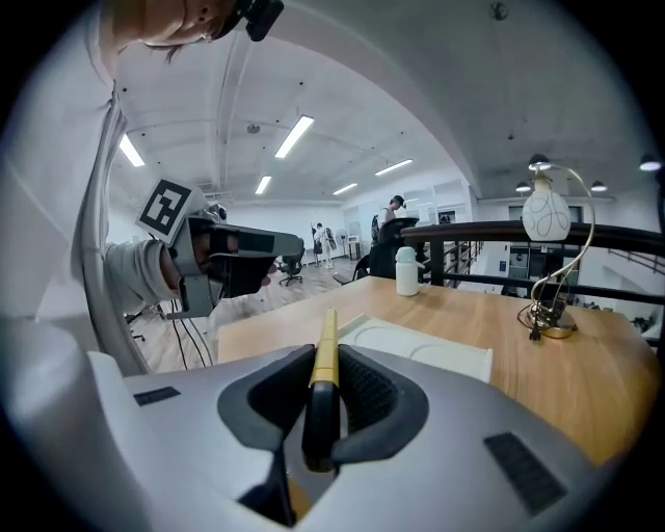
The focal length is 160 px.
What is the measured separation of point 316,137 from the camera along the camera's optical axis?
3107mm

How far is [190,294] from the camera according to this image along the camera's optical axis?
0.450 feet

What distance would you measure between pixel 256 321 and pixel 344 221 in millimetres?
5877

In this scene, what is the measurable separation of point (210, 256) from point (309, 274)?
4605 mm

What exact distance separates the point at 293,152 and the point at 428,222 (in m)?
4.367

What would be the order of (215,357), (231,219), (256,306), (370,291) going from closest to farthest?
(370,291)
(215,357)
(256,306)
(231,219)

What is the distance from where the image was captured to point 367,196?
5346 mm

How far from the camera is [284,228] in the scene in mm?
5628

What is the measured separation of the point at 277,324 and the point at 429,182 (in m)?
5.440

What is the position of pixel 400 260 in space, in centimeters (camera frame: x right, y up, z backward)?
(26.6, 2.9, -56.2)

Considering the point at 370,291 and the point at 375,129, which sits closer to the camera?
the point at 370,291

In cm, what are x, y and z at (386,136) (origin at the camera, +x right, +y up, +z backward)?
(143.9, 337.7, -321.3)

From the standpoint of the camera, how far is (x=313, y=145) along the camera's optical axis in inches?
135.04

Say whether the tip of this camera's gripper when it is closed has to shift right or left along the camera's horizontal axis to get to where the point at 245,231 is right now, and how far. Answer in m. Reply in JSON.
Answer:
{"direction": "left", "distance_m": 0.080}

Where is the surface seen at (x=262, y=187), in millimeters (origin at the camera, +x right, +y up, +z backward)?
(-1931, 2298, -3998)

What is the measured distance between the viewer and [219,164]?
312.3cm

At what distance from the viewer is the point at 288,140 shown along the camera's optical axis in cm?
216.6

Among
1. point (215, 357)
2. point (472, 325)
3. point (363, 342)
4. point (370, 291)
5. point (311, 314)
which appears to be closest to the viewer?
point (363, 342)

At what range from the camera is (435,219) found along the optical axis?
4071mm

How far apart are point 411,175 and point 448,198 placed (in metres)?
1.387

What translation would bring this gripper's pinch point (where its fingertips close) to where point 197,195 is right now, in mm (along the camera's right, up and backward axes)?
(-131, 128, -20)

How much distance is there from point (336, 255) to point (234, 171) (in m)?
4.386

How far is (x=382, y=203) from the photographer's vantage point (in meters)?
5.026

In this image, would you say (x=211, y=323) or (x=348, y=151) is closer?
(x=211, y=323)

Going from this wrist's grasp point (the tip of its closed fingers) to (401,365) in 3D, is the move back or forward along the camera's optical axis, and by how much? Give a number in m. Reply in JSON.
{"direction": "back", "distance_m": 0.037}

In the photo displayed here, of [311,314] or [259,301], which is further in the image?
[259,301]

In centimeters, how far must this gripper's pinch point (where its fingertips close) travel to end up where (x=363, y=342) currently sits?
17.3
